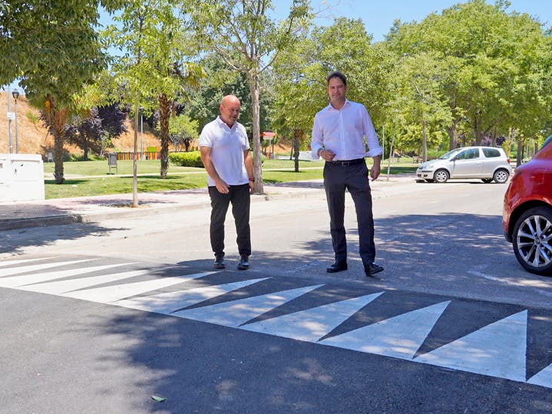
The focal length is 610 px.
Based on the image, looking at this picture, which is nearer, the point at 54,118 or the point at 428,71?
the point at 54,118

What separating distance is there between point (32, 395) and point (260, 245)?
5830mm

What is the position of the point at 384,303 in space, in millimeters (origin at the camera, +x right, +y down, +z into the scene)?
(932, 833, 5268)

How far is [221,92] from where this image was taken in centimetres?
6386

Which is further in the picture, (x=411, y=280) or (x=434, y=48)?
(x=434, y=48)

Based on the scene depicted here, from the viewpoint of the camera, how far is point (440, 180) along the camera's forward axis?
2988 cm

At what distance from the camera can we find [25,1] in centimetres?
857

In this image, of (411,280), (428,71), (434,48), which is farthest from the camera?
(434,48)

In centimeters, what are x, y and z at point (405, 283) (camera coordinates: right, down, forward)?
(131, 78, 626)

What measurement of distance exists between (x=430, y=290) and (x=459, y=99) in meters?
39.5

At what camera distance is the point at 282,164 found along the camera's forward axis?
52083 millimetres

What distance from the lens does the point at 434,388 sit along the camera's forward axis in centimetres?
344

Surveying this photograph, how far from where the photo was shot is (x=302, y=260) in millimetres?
7624

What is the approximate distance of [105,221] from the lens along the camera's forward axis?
1344 cm

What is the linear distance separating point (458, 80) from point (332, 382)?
39.7 meters

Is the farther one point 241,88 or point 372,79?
point 241,88

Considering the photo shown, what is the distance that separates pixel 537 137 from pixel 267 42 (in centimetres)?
5329

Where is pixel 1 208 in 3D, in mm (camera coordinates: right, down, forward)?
(-6706, 23, 14527)

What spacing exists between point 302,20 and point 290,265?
13731 millimetres

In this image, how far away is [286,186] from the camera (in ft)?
82.5

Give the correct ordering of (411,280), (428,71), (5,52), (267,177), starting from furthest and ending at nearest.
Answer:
(428,71)
(267,177)
(5,52)
(411,280)

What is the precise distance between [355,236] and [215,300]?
5126 mm

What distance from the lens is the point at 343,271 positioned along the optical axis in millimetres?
6809
